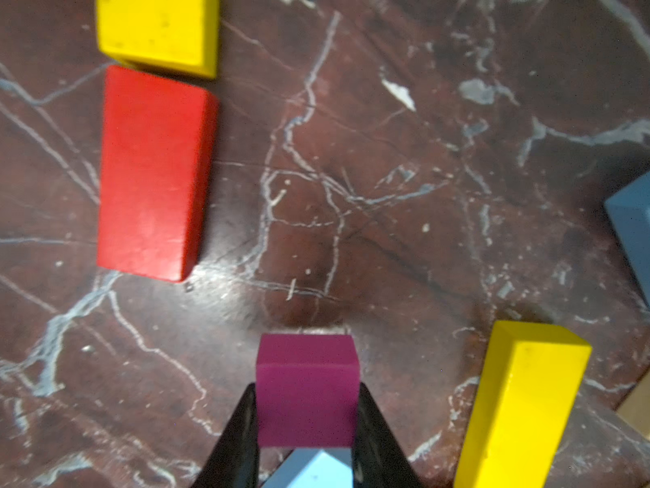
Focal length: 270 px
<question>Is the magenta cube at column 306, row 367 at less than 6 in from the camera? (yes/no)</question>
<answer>yes</answer>
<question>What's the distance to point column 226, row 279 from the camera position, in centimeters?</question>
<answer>10.9 cm</answer>
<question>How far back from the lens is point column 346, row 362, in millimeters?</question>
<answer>79 mm</answer>
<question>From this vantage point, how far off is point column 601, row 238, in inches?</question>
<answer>4.7 in</answer>
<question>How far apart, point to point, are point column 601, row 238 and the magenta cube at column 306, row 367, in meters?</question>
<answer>0.129 m</answer>
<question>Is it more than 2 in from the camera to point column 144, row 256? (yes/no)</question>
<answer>yes</answer>
